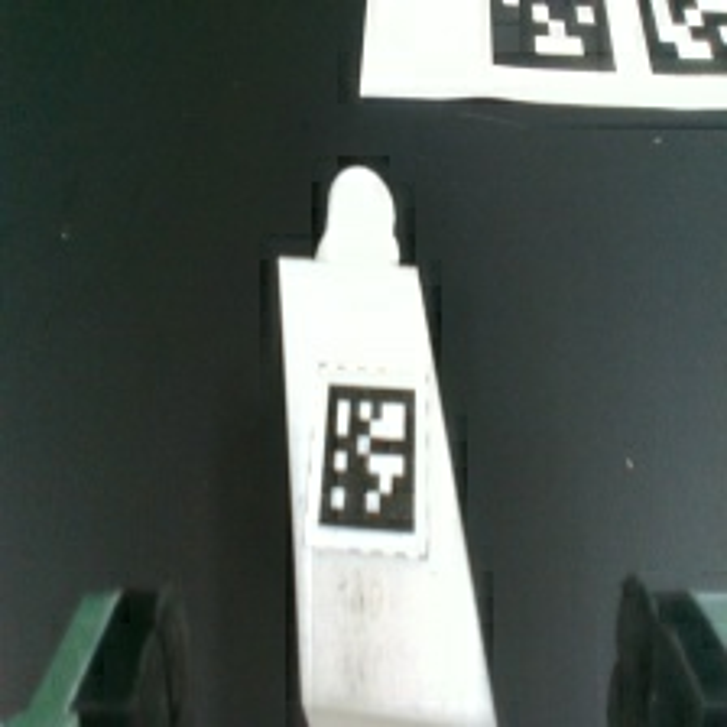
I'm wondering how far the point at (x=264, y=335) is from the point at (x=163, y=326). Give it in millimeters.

34mm

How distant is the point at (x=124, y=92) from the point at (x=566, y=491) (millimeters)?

188mm

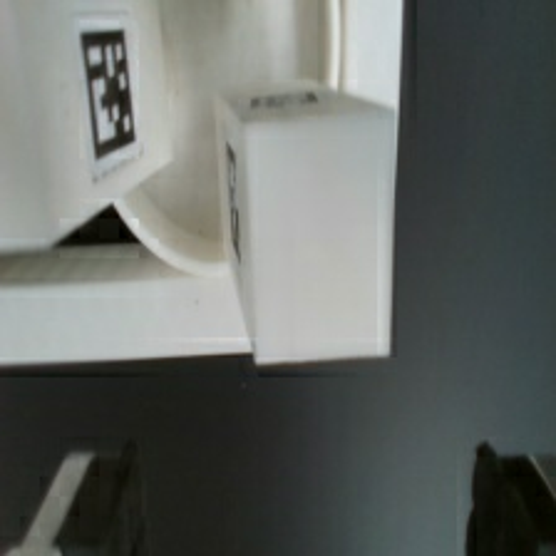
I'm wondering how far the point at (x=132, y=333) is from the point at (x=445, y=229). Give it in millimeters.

148mm

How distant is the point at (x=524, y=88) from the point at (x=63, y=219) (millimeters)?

189mm

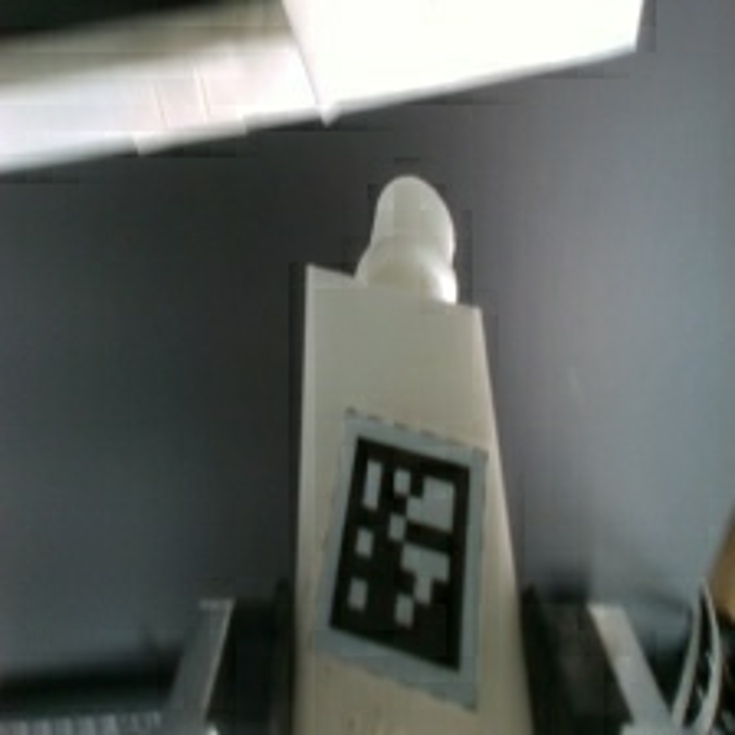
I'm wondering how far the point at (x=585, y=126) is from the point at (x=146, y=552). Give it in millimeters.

354mm

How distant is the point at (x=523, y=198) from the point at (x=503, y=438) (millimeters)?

114mm

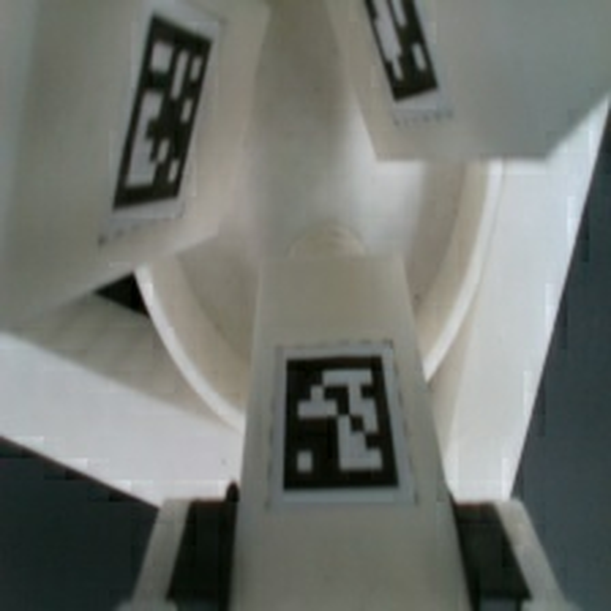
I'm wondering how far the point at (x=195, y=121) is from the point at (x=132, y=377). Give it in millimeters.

57mm

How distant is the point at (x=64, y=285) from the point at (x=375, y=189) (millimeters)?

88mm

